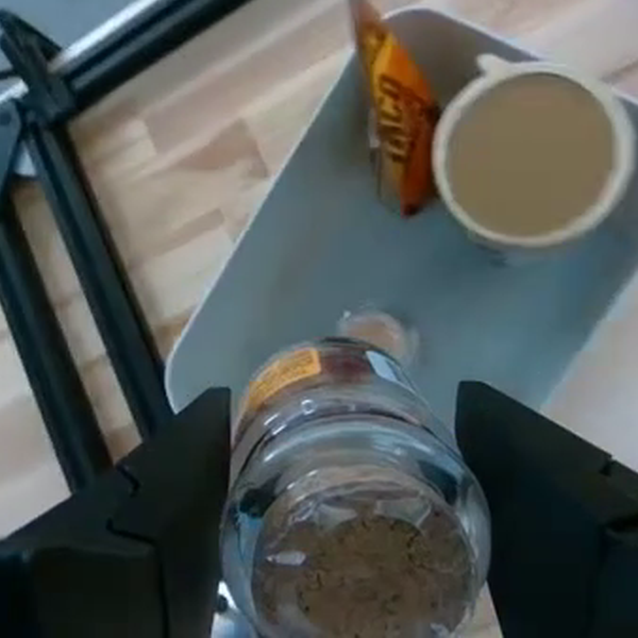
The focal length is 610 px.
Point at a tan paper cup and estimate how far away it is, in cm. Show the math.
Pixel: (529, 148)
Endpoints: (433, 142), (633, 169)
Apparent span = √((633 - 433)² + (169 - 142)²) = 202 px
True span ≈ 6.0 cm
Depth = focal length × true span / apparent span = 610 × 6.0 / 202 = 18.1 cm
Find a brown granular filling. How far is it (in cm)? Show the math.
Pixel: (363, 572)
Endpoints: (255, 565), (469, 565)
Apparent span = 469 - 255 = 214 px
True span ≈ 2.8 cm
Depth = focal length × true span / apparent span = 610 × 2.8 / 214 = 8.0 cm
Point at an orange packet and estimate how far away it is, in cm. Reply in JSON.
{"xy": [393, 99], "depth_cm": 21.6}
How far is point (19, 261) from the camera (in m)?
0.37
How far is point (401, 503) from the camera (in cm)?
7.7
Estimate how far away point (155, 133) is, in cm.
35.8
